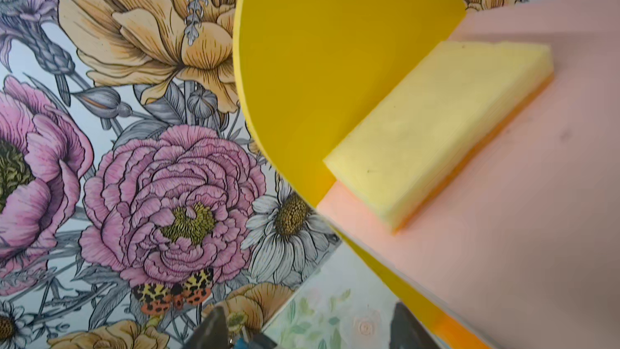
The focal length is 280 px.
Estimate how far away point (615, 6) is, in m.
0.151
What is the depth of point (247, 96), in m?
0.158
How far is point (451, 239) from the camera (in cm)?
12.5
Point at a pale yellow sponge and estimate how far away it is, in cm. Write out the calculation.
Pixel: (474, 82)
Endpoints: (358, 197), (514, 43)
Apparent span = √((514 − 358)² + (197 − 43)²) = 219 px
Real span ≈ 11.4 cm
Depth = focal length × real span ÷ apparent span = 280 × 11.4 ÷ 219 = 14.6 cm
